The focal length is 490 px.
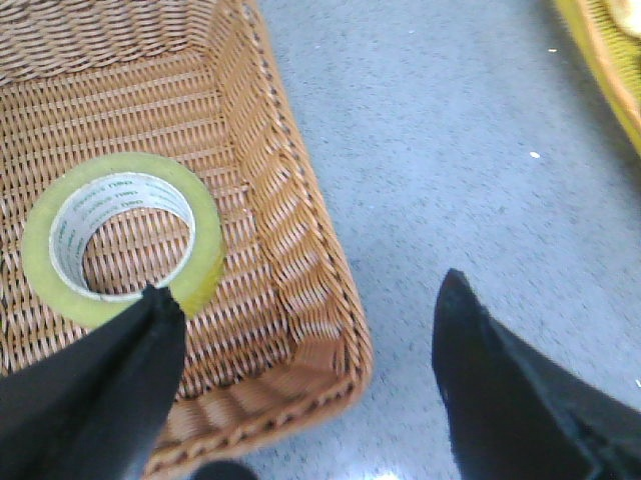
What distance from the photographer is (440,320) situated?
11.0 centimetres

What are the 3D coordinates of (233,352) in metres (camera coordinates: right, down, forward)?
(-0.057, 0.088, 0.320)

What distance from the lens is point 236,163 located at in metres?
0.378

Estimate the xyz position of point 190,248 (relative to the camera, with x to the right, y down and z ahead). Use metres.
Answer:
(-0.078, 0.018, 0.292)

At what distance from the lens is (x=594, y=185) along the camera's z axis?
0.416m

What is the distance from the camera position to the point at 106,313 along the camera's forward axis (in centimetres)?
27.2

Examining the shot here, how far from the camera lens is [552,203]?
0.405 metres

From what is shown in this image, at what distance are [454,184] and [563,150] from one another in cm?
10.7

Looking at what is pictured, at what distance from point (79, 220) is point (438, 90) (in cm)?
31.2

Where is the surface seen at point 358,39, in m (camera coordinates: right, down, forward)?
(0.034, -0.167, 0.461)

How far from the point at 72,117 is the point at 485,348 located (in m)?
0.381

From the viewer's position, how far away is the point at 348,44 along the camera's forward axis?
0.457m

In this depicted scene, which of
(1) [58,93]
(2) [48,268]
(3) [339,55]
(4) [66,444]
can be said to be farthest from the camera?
(3) [339,55]

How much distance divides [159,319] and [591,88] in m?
0.481

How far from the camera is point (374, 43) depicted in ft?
1.513

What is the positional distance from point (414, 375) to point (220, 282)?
0.147 meters

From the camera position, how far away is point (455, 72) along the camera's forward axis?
0.455 metres

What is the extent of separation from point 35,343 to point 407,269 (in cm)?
25.5

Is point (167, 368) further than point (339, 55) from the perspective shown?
No

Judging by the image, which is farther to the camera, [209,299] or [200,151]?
[200,151]

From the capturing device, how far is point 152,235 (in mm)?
346

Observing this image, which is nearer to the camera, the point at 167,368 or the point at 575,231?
the point at 167,368

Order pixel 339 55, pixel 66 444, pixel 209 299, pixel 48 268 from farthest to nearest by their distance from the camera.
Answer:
1. pixel 339 55
2. pixel 209 299
3. pixel 48 268
4. pixel 66 444
